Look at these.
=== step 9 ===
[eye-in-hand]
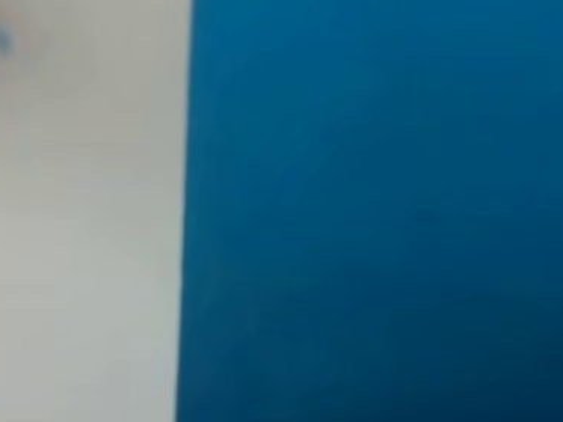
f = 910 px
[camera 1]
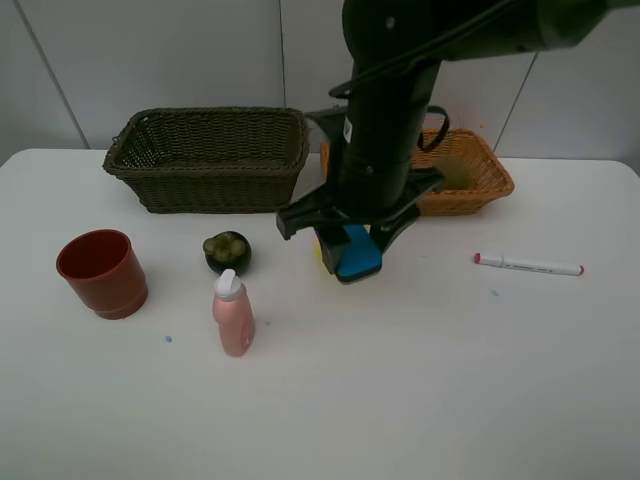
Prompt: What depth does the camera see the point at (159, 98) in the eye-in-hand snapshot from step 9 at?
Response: 23.5 centimetres

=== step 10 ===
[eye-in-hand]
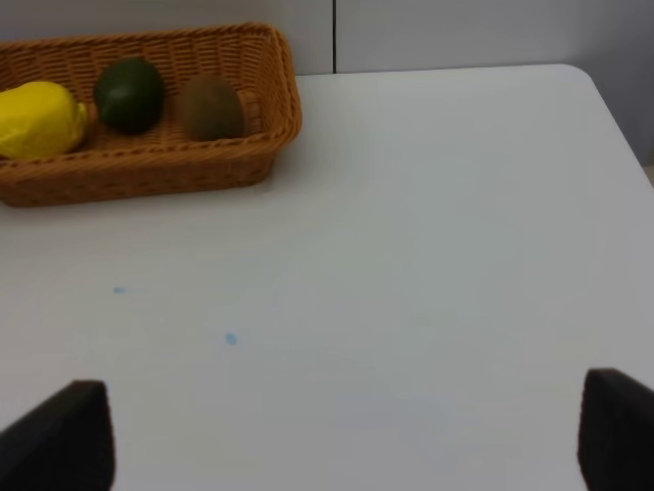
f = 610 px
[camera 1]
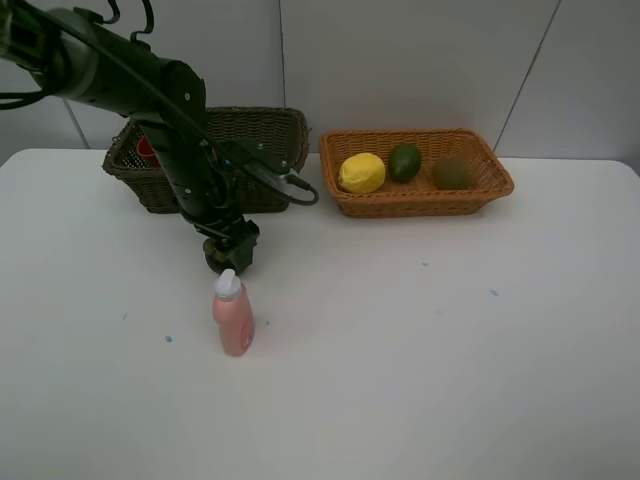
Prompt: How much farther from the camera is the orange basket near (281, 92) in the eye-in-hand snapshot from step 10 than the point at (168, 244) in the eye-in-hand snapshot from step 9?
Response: 30.6 centimetres

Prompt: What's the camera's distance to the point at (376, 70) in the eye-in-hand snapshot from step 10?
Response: 68.3 centimetres

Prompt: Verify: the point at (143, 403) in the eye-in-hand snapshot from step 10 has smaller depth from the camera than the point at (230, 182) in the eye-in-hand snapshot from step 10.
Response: yes

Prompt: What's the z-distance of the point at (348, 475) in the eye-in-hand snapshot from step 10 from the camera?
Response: 38.1 centimetres

